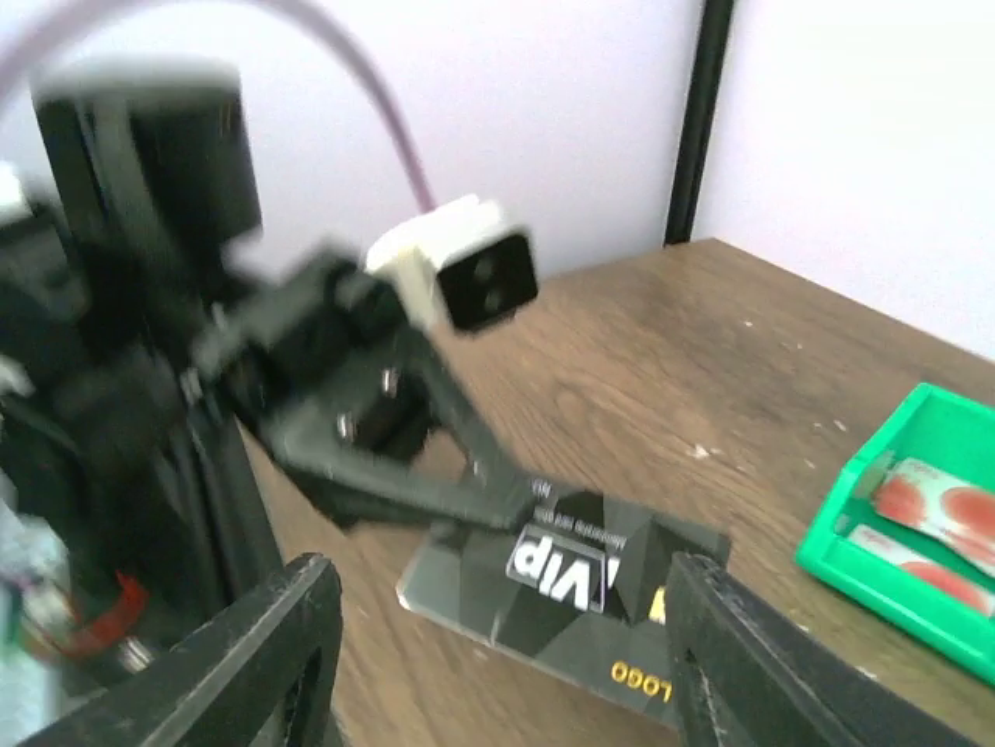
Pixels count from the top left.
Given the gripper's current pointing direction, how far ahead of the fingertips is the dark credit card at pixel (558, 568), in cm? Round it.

around 6 centimetres

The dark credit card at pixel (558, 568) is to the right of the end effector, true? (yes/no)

yes

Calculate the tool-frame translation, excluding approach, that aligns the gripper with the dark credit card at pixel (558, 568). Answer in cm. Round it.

right 2 centimetres, down 5 centimetres

